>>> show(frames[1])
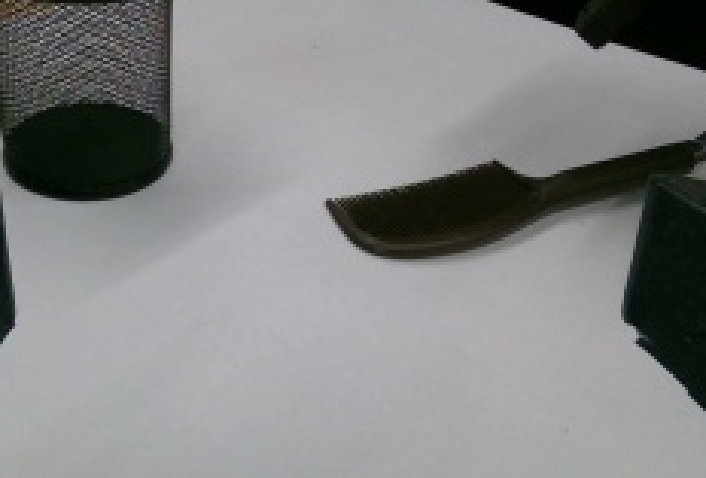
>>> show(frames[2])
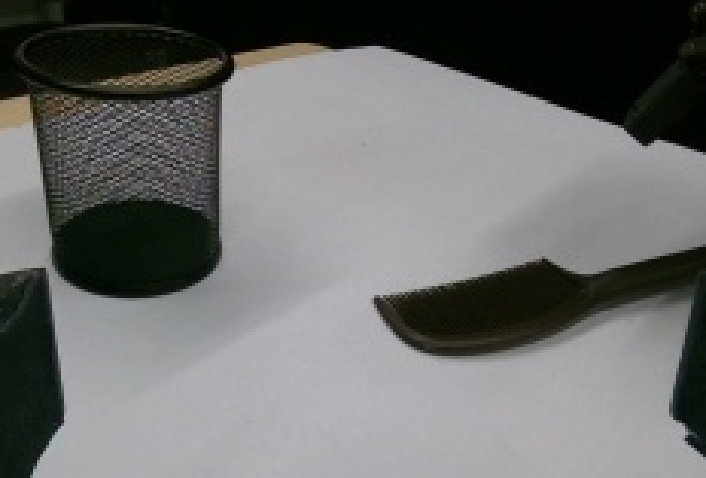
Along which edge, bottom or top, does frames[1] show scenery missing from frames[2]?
bottom
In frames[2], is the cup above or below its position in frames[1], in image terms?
below
